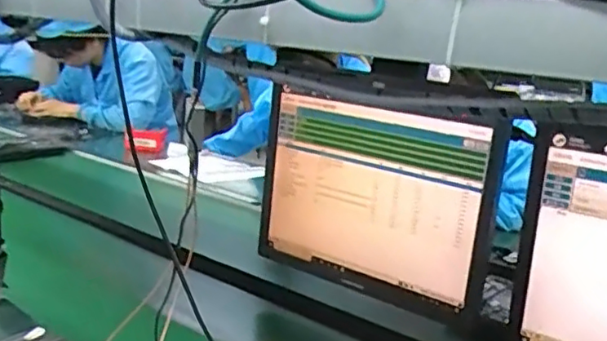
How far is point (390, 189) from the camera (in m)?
0.86
